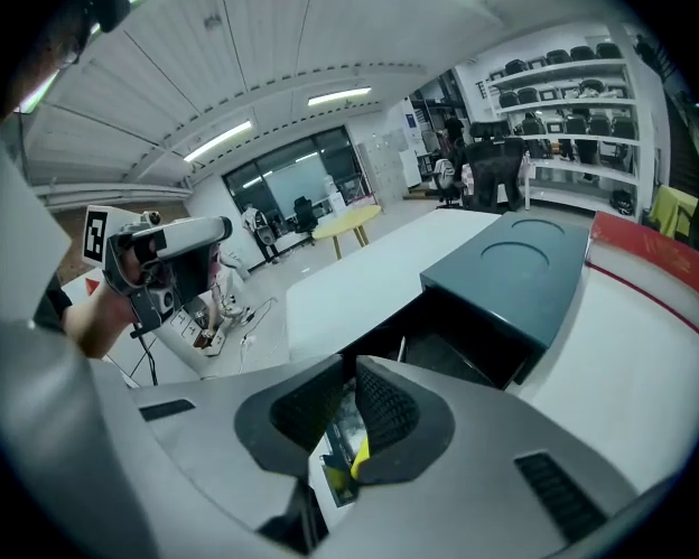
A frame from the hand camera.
Between the spot at [275, 297] and the spot at [418, 210], the one lying at greater depth is the spot at [418, 210].
The distance between the lens and the spot at [412, 205] is 11.7 ft.
The camera depth at the spot at [348, 160] is 13.5 ft.
Seen from the camera, the spot at [421, 167] lies at a depth of 14.2 ft.
The range from the camera to the spot at [216, 168] is 10.0 ft.
Along the camera's viewing axis, the spot at [468, 299] is 0.5 ft out.
The distance separating the spot at [275, 297] and the spot at [412, 205] is roughly 11.2 ft.
